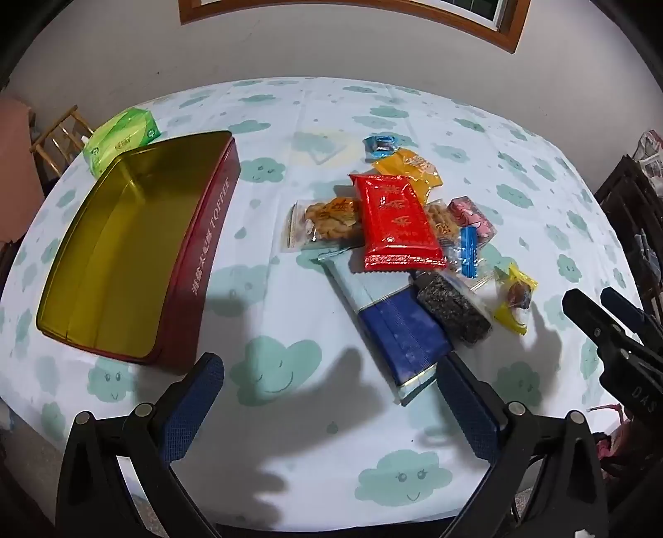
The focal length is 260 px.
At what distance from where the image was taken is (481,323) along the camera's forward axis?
143mm

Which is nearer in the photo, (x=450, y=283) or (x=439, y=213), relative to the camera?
(x=450, y=283)

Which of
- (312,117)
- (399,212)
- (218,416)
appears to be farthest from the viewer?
(312,117)

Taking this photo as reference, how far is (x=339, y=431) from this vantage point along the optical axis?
0.150 metres

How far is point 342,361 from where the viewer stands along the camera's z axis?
0.570 ft

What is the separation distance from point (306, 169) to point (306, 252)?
0.121 metres

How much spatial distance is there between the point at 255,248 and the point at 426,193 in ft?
0.572

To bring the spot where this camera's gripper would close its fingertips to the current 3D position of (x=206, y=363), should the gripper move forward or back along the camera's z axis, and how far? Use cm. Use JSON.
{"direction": "back", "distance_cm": 4.4}

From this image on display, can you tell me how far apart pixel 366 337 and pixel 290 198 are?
0.161 metres

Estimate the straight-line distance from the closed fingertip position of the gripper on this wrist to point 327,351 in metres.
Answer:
0.049

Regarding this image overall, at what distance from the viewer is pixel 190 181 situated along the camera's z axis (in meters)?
0.260

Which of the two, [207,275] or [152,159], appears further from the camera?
[152,159]

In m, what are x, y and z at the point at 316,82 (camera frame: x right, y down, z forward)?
(-0.032, -0.454, 0.451)

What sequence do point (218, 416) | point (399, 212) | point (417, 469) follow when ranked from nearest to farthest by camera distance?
1. point (417, 469)
2. point (218, 416)
3. point (399, 212)

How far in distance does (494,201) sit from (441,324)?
19.2 cm

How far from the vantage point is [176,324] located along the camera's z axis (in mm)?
148

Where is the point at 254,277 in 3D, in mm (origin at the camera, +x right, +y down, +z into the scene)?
(-64, -3, 208)

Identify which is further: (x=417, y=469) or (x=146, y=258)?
(x=146, y=258)

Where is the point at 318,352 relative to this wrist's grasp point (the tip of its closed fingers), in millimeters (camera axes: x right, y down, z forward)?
(-8, 16, 47)

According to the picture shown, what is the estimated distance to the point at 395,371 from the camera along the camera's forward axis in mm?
155

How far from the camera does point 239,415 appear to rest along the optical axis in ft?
0.508

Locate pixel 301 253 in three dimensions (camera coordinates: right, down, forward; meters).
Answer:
(-0.025, -0.024, 0.218)

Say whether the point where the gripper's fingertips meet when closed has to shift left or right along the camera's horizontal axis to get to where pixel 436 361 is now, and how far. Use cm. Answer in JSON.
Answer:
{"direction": "right", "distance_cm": 7.1}

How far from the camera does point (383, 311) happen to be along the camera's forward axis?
0.173 metres

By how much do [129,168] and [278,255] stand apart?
248 mm

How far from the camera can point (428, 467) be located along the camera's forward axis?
5.21 inches

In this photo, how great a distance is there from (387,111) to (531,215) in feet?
0.936
